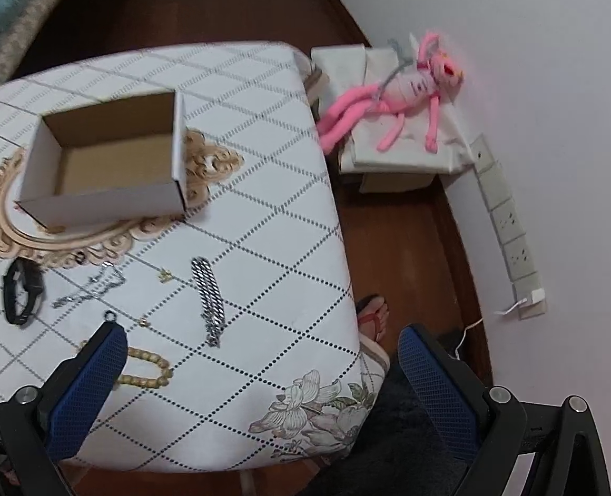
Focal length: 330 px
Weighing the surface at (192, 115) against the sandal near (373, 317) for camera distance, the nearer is the surface at (192, 115).
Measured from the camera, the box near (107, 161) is 318 millimeters away.
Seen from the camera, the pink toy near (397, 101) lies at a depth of 742 millimeters.
